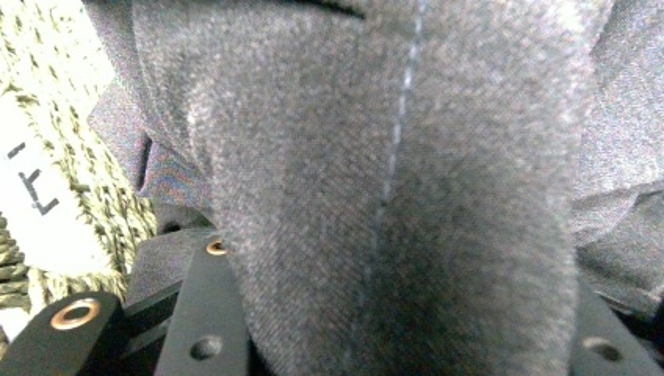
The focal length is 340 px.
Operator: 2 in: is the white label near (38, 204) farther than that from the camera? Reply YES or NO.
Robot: YES
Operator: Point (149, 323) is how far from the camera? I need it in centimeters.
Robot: 7.6 cm
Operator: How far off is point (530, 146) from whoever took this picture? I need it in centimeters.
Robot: 4.8 cm
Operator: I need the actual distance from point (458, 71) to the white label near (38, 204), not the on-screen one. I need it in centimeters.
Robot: 14.7 cm
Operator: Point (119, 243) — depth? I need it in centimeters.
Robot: 12.9 cm
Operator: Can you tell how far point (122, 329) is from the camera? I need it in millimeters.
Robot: 69 mm
